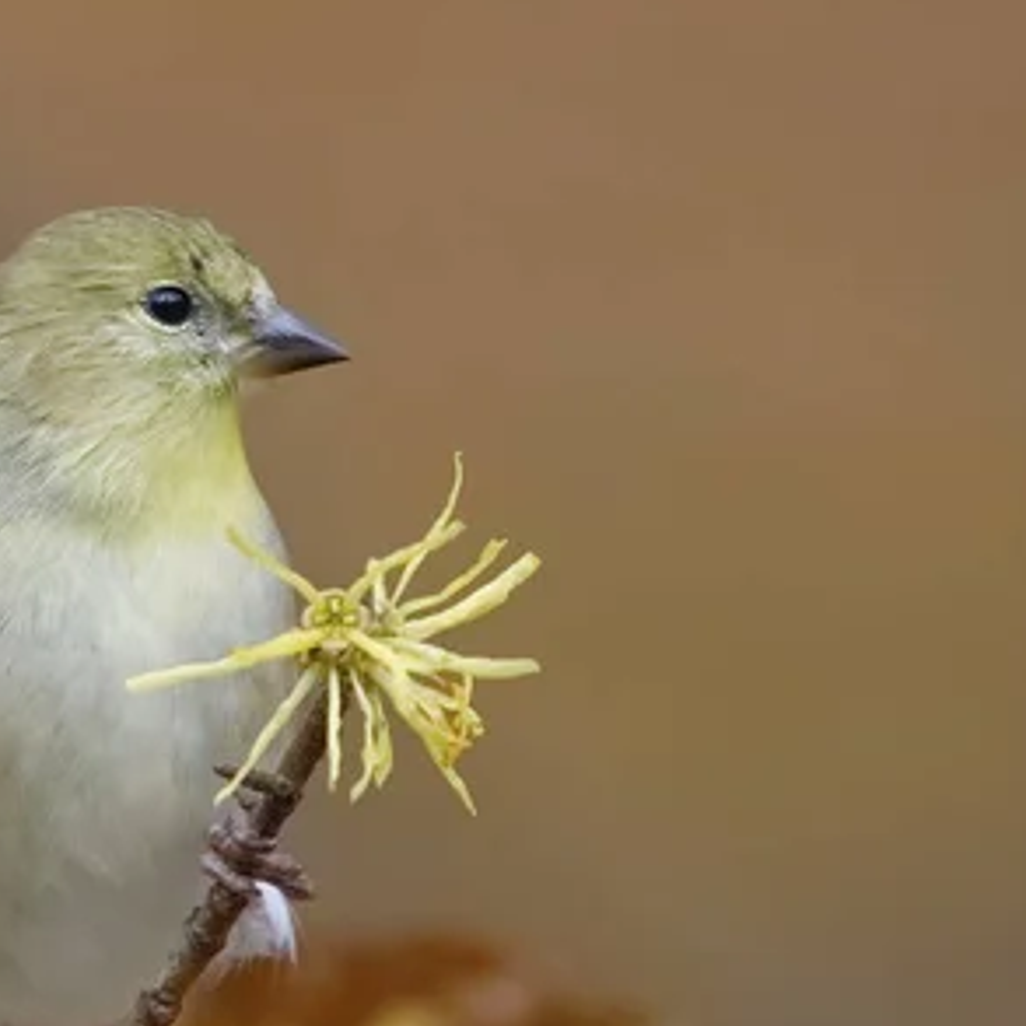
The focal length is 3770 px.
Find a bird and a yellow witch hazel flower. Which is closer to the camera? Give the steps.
Bird: at (33, 712), depth ≈ 36.4 cm
Yellow witch hazel flower: at (379, 656), depth ≈ 25.8 cm
Compare the depths: 25.8 < 36.4
Closer: yellow witch hazel flower
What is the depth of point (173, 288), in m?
0.36
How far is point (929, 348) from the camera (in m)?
0.51
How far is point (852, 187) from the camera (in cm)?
51.1
